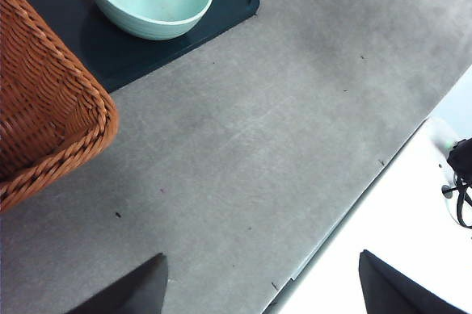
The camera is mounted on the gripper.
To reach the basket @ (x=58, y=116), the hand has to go left.
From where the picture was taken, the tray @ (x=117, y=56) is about 364 mm away.
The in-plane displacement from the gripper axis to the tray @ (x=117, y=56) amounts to 146 mm to the left and 52 mm up.
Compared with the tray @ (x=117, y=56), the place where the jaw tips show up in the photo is lower.
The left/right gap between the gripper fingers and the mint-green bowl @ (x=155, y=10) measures 120 mm to the left.
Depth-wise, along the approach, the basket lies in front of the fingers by 196 mm.
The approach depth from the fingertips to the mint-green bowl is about 333 mm.
